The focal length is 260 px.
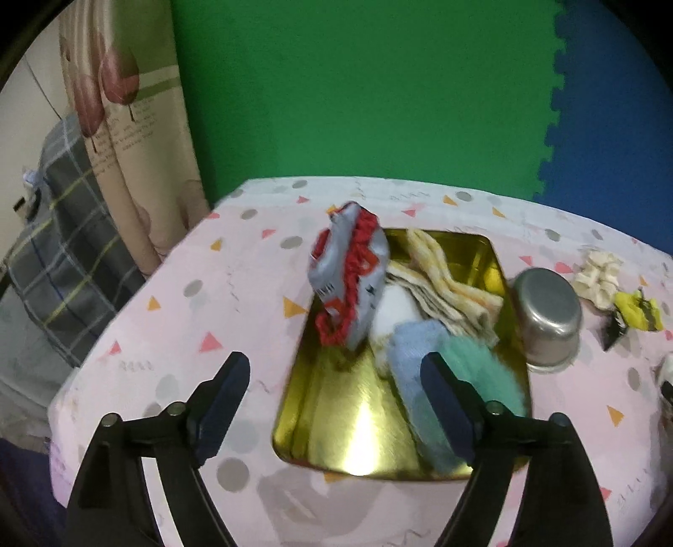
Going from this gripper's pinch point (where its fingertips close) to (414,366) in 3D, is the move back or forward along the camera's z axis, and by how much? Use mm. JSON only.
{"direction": "forward", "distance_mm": 32}

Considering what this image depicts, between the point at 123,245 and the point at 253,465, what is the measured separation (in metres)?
0.726

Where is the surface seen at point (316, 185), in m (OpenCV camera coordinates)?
(-0.036, -0.194, 0.474)

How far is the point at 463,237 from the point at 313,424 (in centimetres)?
23.9

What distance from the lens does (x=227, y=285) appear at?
1.023 ft

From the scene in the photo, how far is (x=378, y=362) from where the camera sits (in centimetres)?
20.4

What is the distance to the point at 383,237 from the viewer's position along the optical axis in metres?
0.239

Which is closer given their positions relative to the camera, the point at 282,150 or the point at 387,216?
the point at 387,216

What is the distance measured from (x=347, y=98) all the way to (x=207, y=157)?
39.4 cm

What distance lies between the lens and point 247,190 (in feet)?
1.664

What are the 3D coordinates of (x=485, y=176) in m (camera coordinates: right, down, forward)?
(0.278, -0.202, 0.390)

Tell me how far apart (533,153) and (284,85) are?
1.590 feet

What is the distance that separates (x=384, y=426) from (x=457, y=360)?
8.3 centimetres

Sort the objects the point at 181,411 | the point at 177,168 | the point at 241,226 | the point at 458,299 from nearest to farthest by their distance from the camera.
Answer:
the point at 181,411, the point at 458,299, the point at 241,226, the point at 177,168

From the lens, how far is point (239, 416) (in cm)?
19.8

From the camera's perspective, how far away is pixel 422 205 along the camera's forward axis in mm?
386

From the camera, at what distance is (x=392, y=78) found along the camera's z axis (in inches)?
12.79

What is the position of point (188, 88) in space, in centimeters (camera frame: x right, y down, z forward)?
(-35.3, -47.8, 41.5)

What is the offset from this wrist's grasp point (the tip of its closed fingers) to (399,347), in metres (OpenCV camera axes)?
(0.045, 0.008, 0.042)

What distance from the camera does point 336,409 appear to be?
0.197 m

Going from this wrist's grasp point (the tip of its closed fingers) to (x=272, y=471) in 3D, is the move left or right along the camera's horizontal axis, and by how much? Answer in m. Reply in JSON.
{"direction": "left", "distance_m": 0.049}

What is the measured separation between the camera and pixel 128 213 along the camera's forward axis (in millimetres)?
368

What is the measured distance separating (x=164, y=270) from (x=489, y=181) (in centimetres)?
59.1

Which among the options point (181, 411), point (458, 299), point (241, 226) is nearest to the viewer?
point (181, 411)

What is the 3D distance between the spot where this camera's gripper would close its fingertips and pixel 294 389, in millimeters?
68

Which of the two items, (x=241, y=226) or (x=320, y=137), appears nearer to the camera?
(x=241, y=226)
